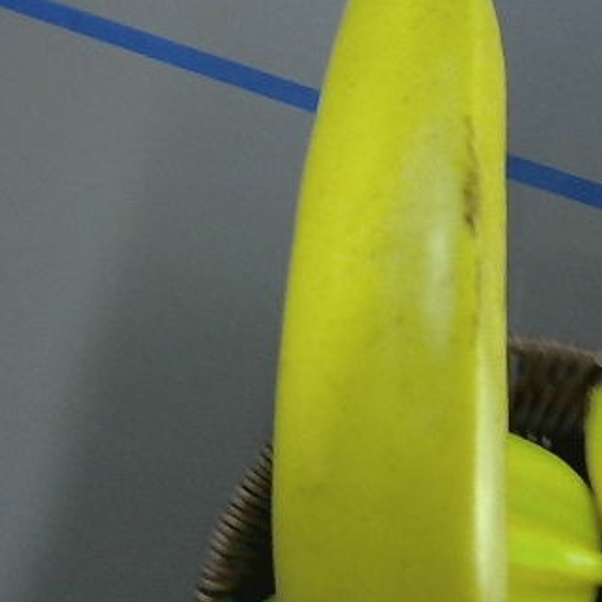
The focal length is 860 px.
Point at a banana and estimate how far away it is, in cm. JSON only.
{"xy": [388, 539], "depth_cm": 13.4}
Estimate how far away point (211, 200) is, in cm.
37.3
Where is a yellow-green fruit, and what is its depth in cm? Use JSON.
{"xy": [560, 567], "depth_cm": 28.3}
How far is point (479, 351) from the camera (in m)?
0.139
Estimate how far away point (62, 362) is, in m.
0.364
